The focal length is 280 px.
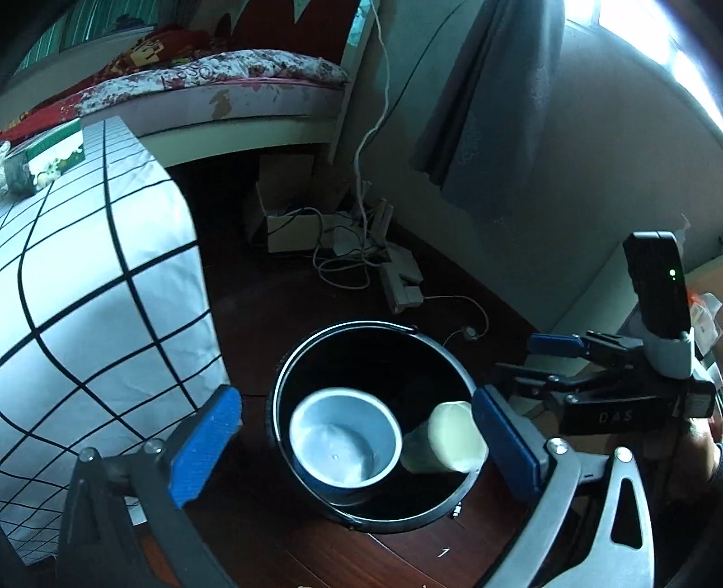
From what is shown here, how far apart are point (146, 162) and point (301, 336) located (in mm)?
505

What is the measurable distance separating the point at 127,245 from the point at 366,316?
609 mm

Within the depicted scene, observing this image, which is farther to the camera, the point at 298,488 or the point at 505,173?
the point at 505,173

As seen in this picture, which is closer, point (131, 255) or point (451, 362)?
point (131, 255)

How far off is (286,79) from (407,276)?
0.662 meters

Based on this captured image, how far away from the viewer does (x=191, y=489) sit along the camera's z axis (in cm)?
6.2

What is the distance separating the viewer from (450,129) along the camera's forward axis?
0.490 metres

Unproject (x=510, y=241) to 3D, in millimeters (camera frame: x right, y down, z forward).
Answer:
(423, -180, 643)

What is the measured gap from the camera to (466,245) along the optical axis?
0.746m

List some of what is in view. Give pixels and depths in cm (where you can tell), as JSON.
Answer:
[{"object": "blue bowl", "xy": [346, 446]}, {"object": "black bucket", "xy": [289, 376], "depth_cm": 27.0}, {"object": "power strip", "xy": [402, 281], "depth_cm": 71.8}, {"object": "paper cup", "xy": [445, 439]}, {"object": "bed", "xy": [204, 86]}, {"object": "green carton", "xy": [54, 154]}]

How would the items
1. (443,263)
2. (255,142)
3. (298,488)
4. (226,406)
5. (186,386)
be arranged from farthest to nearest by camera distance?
(443,263) → (255,142) → (298,488) → (186,386) → (226,406)

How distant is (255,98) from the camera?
1.719 ft

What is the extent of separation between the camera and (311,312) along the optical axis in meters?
0.639

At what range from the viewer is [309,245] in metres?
0.757

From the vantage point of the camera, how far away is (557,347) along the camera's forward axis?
0.187 m

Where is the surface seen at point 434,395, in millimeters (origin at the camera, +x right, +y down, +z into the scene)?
(110, 115, 347)

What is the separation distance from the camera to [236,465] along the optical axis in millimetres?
375

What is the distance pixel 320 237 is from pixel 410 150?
38.1cm
